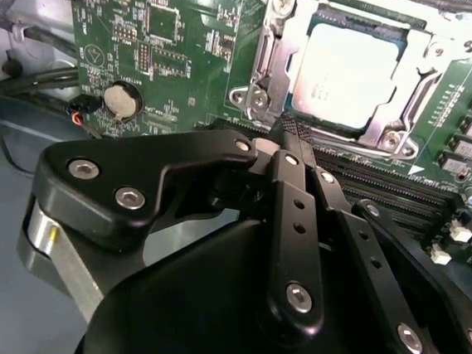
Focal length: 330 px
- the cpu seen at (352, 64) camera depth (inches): 5.8
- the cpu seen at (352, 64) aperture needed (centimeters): 4.4
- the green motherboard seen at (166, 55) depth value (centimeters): 17.3
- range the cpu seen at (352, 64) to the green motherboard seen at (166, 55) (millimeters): 95
